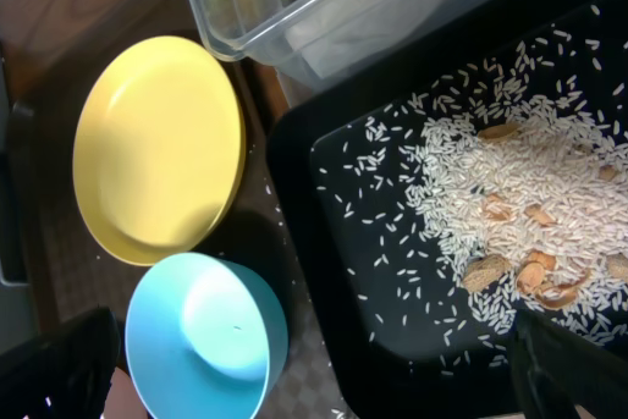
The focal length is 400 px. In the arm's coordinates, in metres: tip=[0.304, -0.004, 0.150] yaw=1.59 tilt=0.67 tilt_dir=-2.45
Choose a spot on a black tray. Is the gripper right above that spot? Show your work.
Black tray: pixel (394, 386)
Spot straight below the gripper: (426, 276)
Error right in the image ≈ -0.020 m
Error up in the image ≈ -0.068 m
Image right, in the arm's axes = (cos(yaw), sin(yaw)) = (cos(1.59), sin(1.59)) = (-0.019, 1.000)
Image up, in the arm's axes = (-sin(yaw), cos(yaw)) = (-1.000, -0.019)
Move = error right × image right + error up × image up = -0.020 × (-0.019, 1.000) + (-0.068) × (-1.000, -0.019) = (0.068, -0.019) m
New position = tip + move = (0.304, -0.004) + (0.068, -0.019) = (0.372, -0.023) m
Distance to move = √(0.068² + (-0.019)²) = 0.071 m
Lined up (within 0.02 m)? 0.071 ≥ 0.02, so no
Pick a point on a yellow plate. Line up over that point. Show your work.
Yellow plate: pixel (158, 152)
Spot straight below the gripper: (426, 276)
Error right in the image ≈ -0.215 m
Error up in the image ≈ 0.090 m
Image right, in the arm's axes = (cos(yaw), sin(yaw)) = (cos(1.59), sin(1.59)) = (-0.019, 1.000)
Image up, in the arm's axes = (-sin(yaw), cos(yaw)) = (-1.000, -0.019)
Move = error right × image right + error up × image up = -0.215 × (-0.019, 1.000) + 0.090 × (-1.000, -0.019) = (-0.086, -0.217) m
New position = tip + move = (0.304, -0.004) + (-0.086, -0.217) = (0.218, -0.221) m
Distance to move = √((-0.086)² + (-0.217)²) = 0.233 m
Lined up to begin with (within 0.02 m)? 0.233 ≥ 0.02, so no
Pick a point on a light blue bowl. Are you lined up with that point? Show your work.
Light blue bowl: pixel (207, 325)
Spot straight below the gripper: (426, 276)
Error right in the image ≈ -0.161 m
Error up in the image ≈ -0.046 m
Image right, in the arm's axes = (cos(yaw), sin(yaw)) = (cos(1.59), sin(1.59)) = (-0.019, 1.000)
Image up, in the arm's axes = (-sin(yaw), cos(yaw)) = (-1.000, -0.019)
Move = error right × image right + error up × image up = -0.161 × (-0.019, 1.000) + (-0.046) × (-1.000, -0.019) = (0.049, -0.160) m
New position = tip + move = (0.304, -0.004) + (0.049, -0.160) = (0.353, -0.164) m
Distance to move = √(0.049² + (-0.160)²) = 0.167 m
Lined up (within 0.02 m)? 0.167 ≥ 0.02, so no
